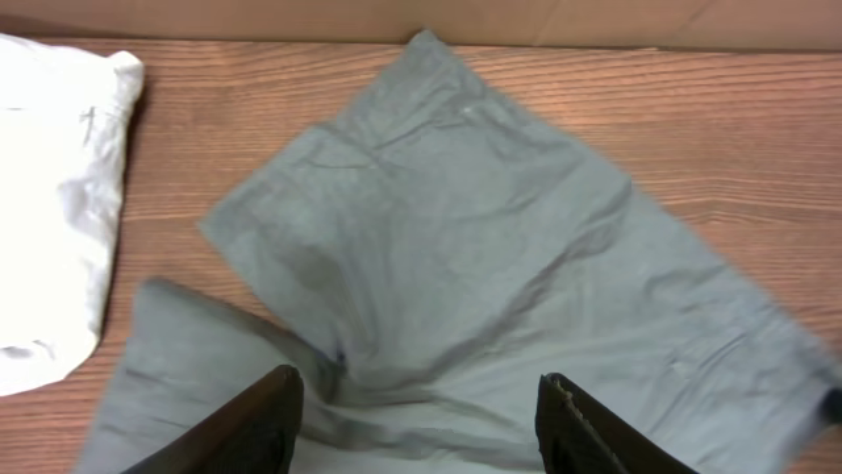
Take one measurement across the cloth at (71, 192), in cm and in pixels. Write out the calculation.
Actual size ~ 24.8 cm
Opposite edges: (71, 49), (71, 370)
Size in the image = 370 - 49 = 321 px
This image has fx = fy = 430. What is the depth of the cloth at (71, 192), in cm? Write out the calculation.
Distance from the camera = focal length * actual size / size in the image = 430 * 24.8 / 321 = 33.2 cm
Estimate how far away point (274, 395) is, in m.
0.079
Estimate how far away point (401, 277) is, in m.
0.378
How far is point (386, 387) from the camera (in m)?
0.364
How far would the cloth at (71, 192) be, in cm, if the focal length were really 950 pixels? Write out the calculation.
Distance from the camera = focal length * actual size / size in the image = 950 * 24.8 / 321 = 73.4 cm
